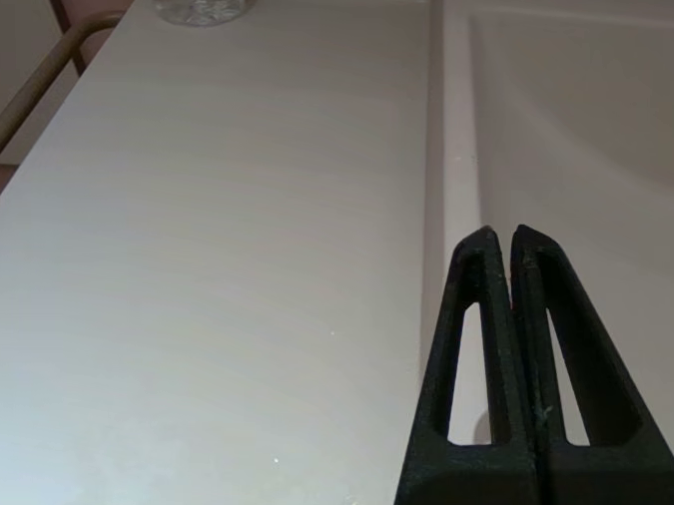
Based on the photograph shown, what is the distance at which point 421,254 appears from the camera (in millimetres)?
331

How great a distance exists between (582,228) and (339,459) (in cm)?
24.3

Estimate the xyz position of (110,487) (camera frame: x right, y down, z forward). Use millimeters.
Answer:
(-82, 87, 251)

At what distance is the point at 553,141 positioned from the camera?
1.408 ft

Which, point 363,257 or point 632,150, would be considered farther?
point 632,150

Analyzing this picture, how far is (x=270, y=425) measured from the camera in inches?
10.48

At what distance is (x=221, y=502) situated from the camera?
244 millimetres

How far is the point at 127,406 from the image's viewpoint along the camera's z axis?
27.6 centimetres

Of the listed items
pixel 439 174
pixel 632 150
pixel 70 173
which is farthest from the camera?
pixel 632 150

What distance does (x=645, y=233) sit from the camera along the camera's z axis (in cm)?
41.6

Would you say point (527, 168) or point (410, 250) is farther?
point (527, 168)

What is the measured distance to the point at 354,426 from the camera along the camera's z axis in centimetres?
26.3

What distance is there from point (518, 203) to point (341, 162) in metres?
0.114

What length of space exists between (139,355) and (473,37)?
262 millimetres

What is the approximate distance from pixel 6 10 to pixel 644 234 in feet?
1.782

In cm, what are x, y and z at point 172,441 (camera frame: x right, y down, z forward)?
(-6.3, 7.4, 26.3)

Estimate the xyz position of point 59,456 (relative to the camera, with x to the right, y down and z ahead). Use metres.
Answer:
(-0.104, 0.078, 0.262)

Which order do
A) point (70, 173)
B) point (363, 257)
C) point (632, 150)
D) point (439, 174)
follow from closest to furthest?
1. point (439, 174)
2. point (363, 257)
3. point (70, 173)
4. point (632, 150)

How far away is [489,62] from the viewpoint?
1.336 feet

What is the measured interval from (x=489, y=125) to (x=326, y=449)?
0.784ft

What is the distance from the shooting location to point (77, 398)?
280 mm

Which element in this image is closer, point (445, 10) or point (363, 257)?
point (363, 257)

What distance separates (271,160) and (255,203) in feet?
0.124
